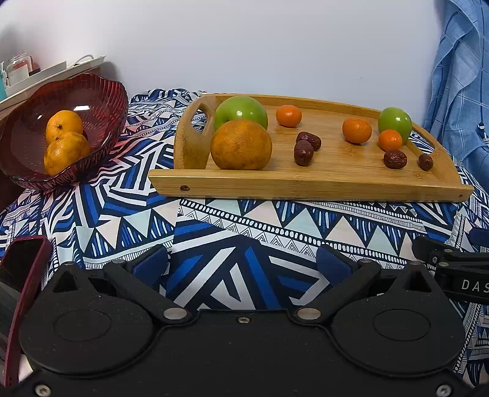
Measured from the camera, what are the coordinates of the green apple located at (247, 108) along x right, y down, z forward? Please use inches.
(0.1, -3.3, 8.4)

